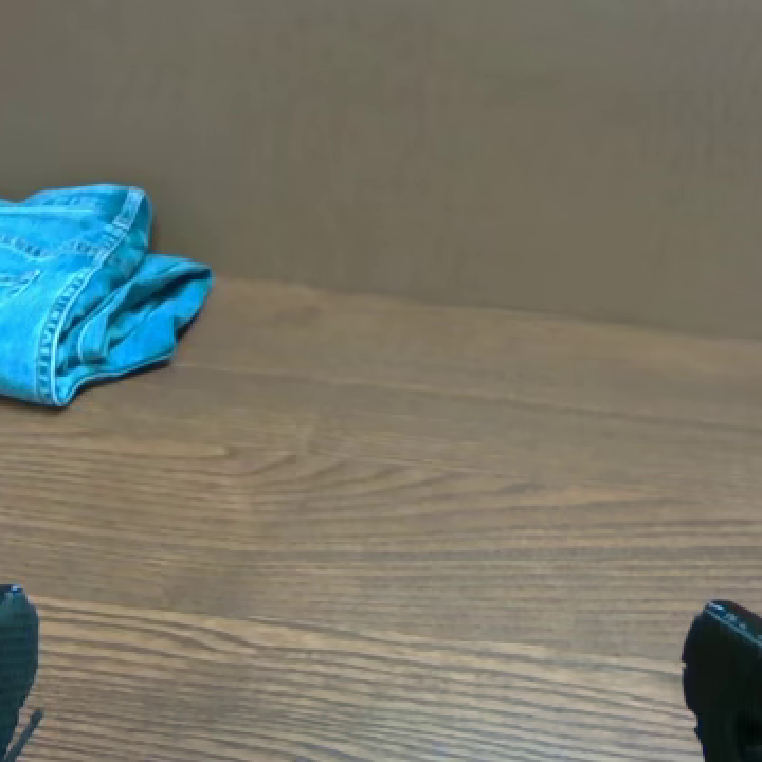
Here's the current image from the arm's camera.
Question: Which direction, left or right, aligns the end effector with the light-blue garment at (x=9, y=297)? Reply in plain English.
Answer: To grasp the light-blue garment at (x=9, y=297), the jaws have to slide left.

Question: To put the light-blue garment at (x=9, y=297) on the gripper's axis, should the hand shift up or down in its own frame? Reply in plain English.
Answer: For pointing at the light-blue garment at (x=9, y=297), the required vertical shift in the gripper's frame is down.

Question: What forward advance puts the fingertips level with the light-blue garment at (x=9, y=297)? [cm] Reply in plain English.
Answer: The remaining forward travel before the fingers are even with the light-blue garment at (x=9, y=297) is 35.0 centimetres.

